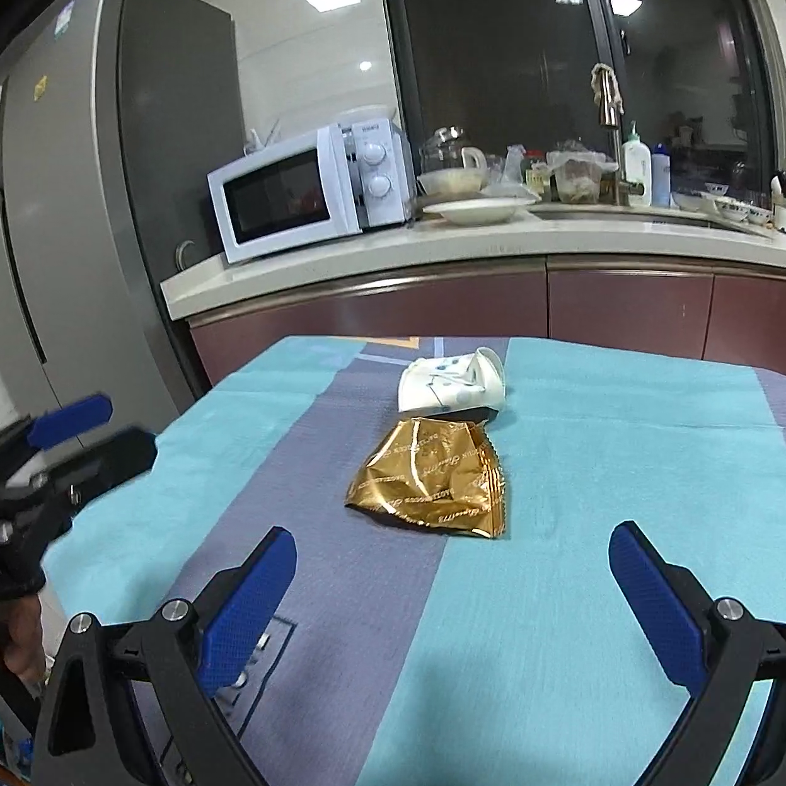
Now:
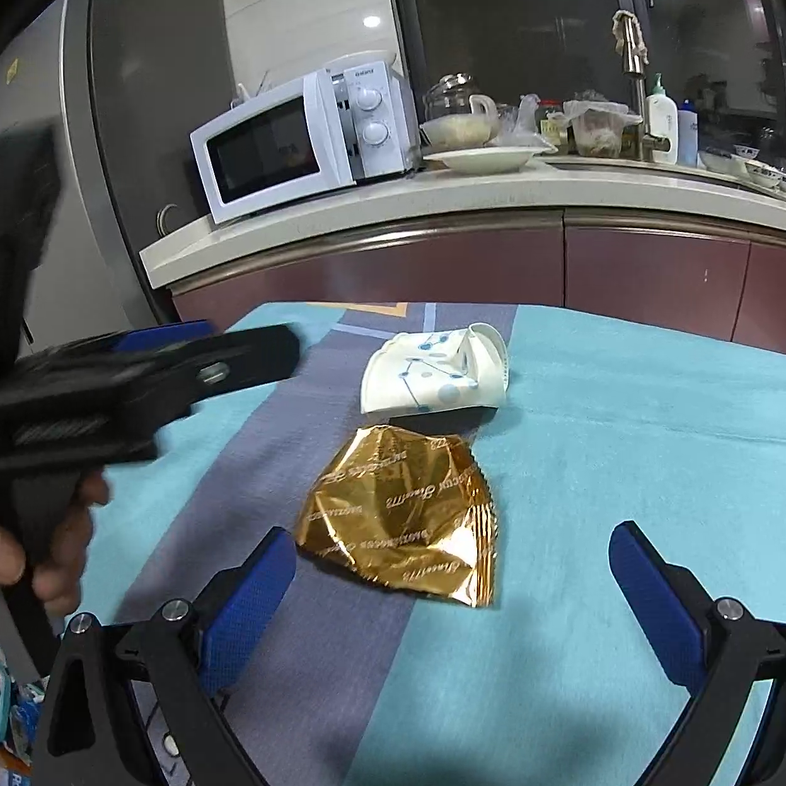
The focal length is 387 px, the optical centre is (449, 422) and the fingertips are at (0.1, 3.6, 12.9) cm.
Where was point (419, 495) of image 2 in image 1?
[448, 463]
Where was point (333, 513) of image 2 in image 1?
[382, 480]
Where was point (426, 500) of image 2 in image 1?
[453, 466]
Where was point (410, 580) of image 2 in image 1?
[444, 522]
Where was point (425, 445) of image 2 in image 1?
[451, 428]
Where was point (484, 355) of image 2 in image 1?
[489, 370]
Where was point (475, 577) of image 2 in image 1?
[491, 518]
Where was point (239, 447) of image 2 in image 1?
[289, 446]
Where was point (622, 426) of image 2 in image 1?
[593, 422]
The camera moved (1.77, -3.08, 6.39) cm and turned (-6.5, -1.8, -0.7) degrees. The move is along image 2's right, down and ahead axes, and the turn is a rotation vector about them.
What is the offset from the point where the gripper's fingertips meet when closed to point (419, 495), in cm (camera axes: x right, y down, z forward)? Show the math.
In image 1: (448, 463)
Lens distortion: small
Without the rotation = (448, 463) rotated by (6.5, 1.8, 0.7) degrees = (460, 419)
Parallax in y = 419 − 495 = -76 px
Pixels from centre = 419 − 422 = -3 px
Depth = (focal length × move down − pixels from centre × move ahead) / parallax = (387 × (-3.08) − (-3) × 6.39) / (-76) = (-1191.96 − (-19.17)) / (-76) = -1172.79 / (-76) = 15.4 cm
Right of the camera = (x − centre x) × depth / focal length = (419 − 449) × 15.4 / 387 = -1.2 cm
Down from the camera = (y − centre y) × depth / focal length = (495 − 422) × 15.4 / 387 = 2.9 cm
Offset = (right, down, depth) − fingertips = (-1.2, 2.9, 15.4) − (0.1, 3.6, 12.9) = (-1.3, -0.7, 2.5) cm
Between the fingers? no
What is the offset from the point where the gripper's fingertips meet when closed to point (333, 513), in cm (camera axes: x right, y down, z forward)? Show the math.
In image 1: (382, 480)
Lens distortion: small
Without the rotation = (382, 480) rotated by (6.5, 1.8, 0.7) degrees = (395, 435)
Parallax in y = 435 − 513 = -78 px
Pixels from centre = 435 − 422 = 13 px
Depth = (focal length × move down − pixels from centre × move ahead) / parallax = (387 × (-3.08) − 13 × 6.39) / (-78) = (-1191.96 − 83.07) / (-78) = -1275.03 / (-78) = 16.3 cm
Right of the camera ≈ -5.1 cm
Down from the camera ≈ 4.0 cm
Offset = (right, down, depth) − fingertips = (-5.1, 4.0, 16.3) − (0.1, 3.6, 12.9) = (-5.2, 0.4, 3.4) cm
Between the fingers? no
